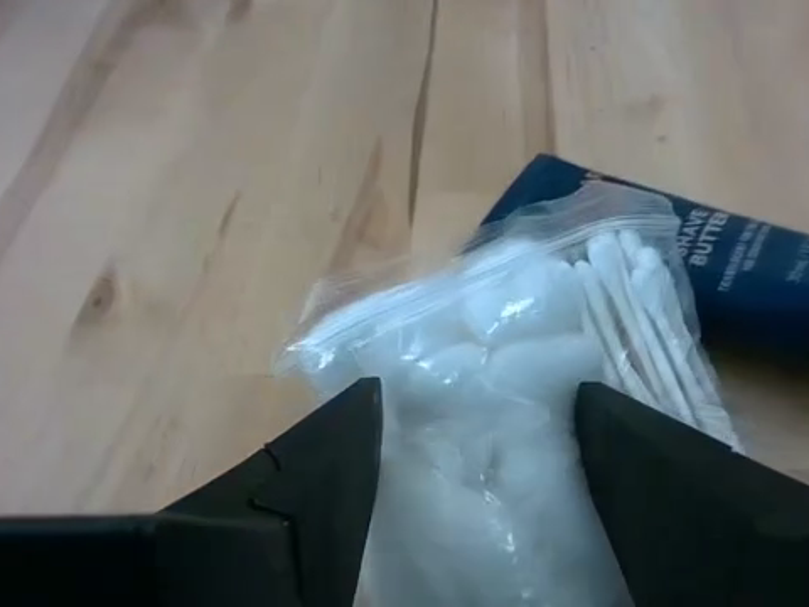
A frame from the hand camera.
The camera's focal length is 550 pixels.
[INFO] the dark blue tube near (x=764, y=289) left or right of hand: right
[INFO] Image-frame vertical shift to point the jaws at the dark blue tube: up
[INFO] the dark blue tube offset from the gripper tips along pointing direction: 0.5 in
